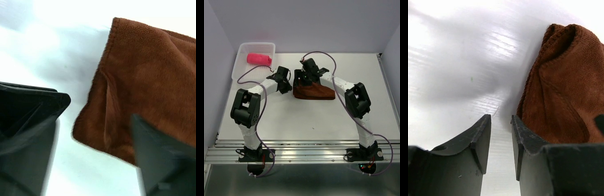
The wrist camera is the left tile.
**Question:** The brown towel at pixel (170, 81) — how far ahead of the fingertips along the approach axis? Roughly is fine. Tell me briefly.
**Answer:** 4 centimeters forward.

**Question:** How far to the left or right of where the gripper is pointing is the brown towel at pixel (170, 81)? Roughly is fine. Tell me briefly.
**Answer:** Estimate: 7 centimeters right.

